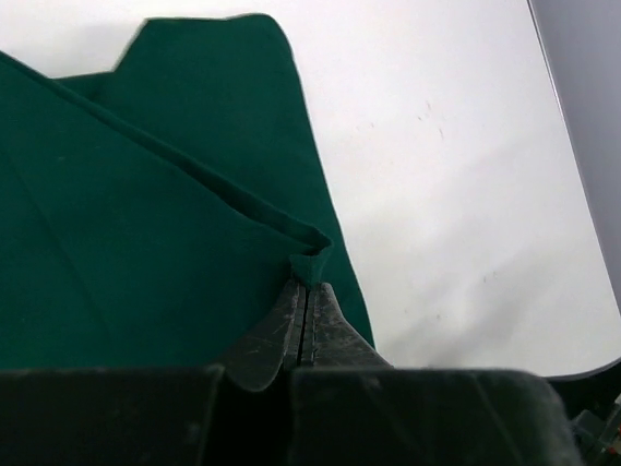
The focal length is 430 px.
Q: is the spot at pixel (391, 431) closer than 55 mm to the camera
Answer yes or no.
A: yes
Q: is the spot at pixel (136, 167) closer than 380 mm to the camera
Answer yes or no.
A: yes
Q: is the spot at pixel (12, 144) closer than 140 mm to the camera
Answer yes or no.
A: no
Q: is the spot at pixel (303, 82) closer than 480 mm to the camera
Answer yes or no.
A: yes
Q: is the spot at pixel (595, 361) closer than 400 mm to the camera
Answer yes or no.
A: no
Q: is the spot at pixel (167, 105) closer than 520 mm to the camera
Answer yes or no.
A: yes
